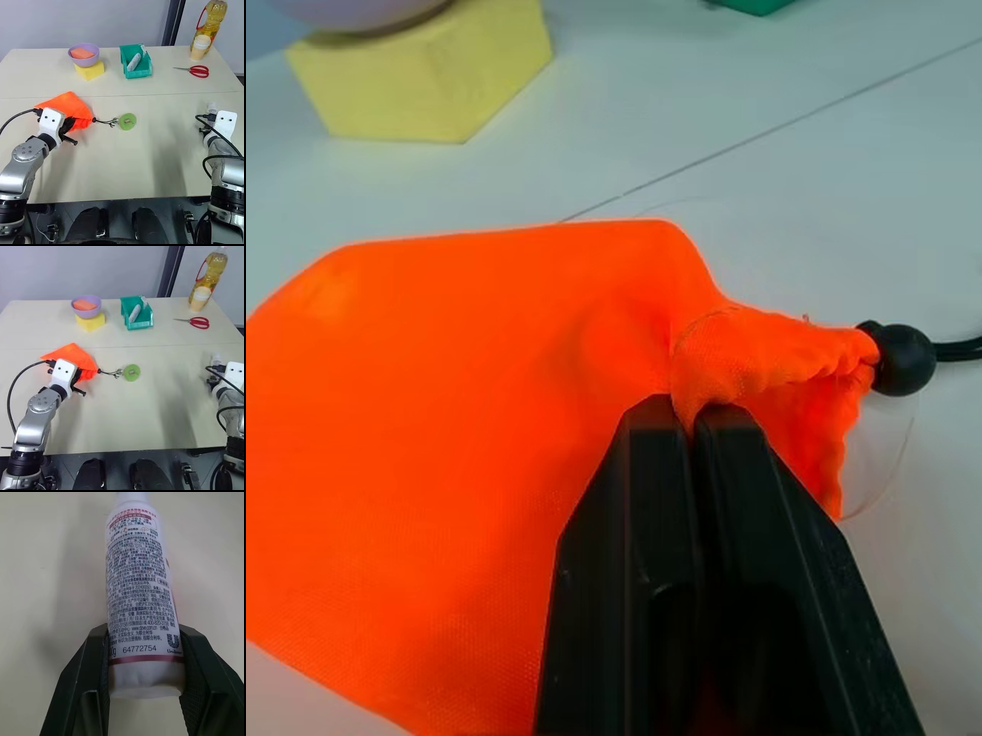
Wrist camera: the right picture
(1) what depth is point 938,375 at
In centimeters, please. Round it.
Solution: It's about 17 centimeters away.
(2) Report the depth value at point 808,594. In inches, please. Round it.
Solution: It's about 2 inches away.
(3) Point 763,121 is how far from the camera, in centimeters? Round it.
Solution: It's 28 centimeters away.
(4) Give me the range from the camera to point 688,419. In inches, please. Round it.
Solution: About 3 inches from the camera.
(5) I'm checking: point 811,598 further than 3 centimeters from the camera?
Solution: Yep.
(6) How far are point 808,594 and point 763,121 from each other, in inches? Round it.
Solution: It's about 11 inches.
